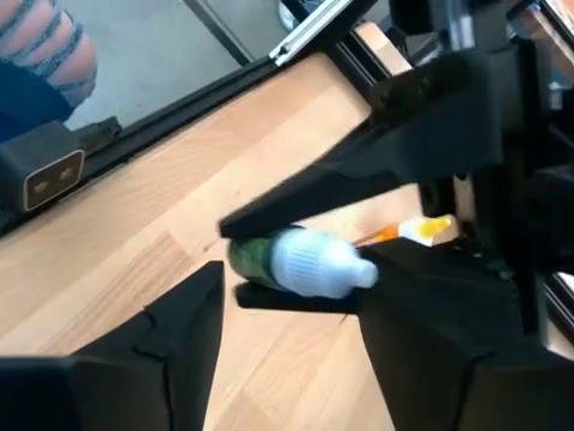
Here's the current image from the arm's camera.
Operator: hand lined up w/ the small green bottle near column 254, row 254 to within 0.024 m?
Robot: Yes.
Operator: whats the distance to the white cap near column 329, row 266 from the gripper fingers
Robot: It's 1.8 cm.
